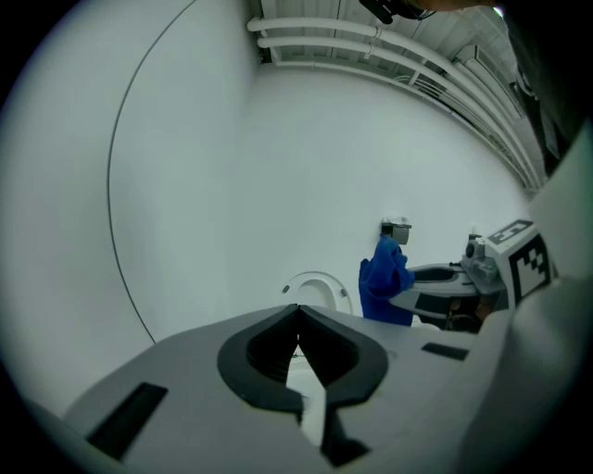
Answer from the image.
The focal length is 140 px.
nearer to lens (point (240,167) / point (193,315)):
point (193,315)
point (298,253) farther than point (191,226) by (inches):
14.3
farther object (point (275,257) | point (303,290)):
point (275,257)
point (327,291) observed depth (inches):
24.1
point (191,226) to point (303,290) straight line (inches):
22.9
